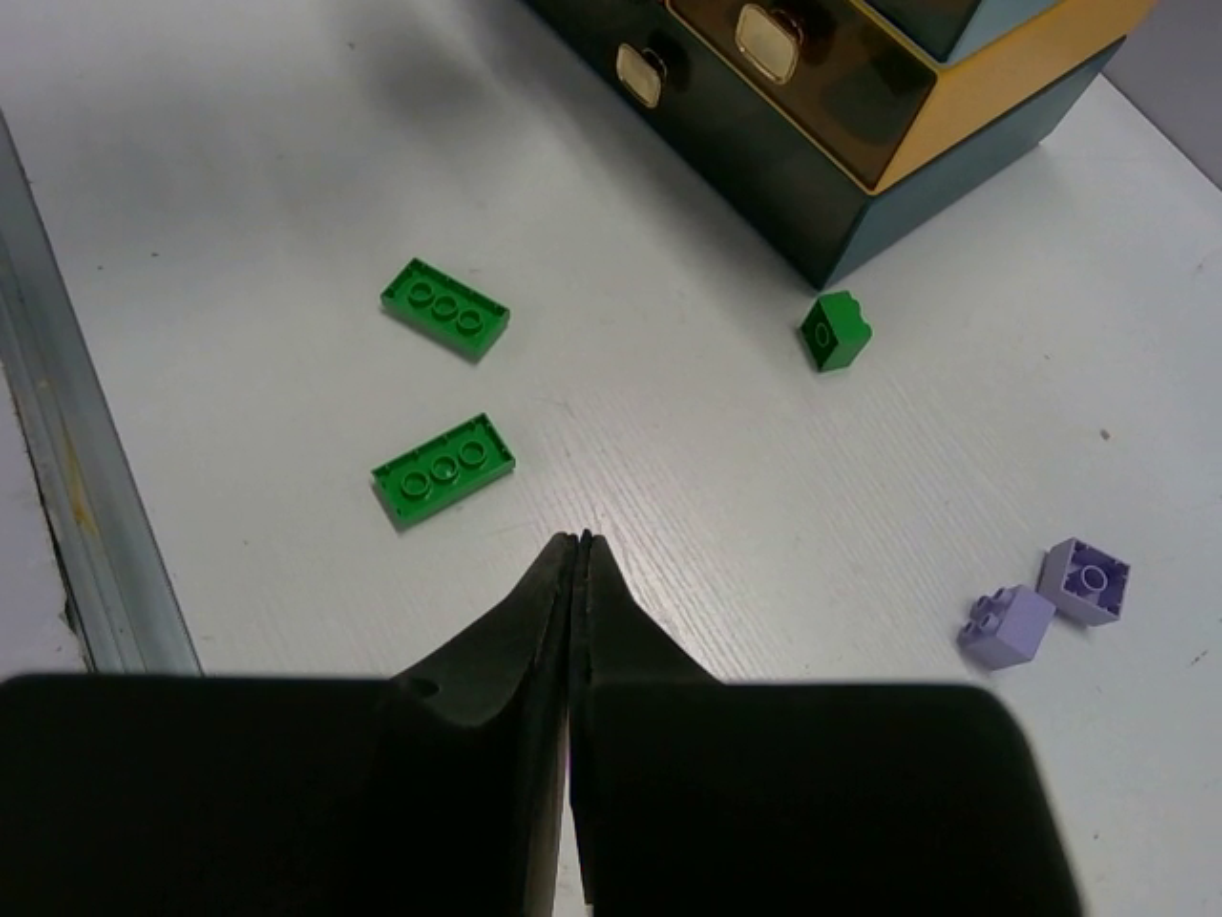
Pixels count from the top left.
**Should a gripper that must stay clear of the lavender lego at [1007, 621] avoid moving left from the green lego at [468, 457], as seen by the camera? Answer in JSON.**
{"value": "no"}

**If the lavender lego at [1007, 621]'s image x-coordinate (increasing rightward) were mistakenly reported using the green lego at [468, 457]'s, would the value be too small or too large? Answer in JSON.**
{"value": "too small"}

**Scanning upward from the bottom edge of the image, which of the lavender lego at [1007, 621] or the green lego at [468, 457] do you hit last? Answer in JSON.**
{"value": "the green lego"}

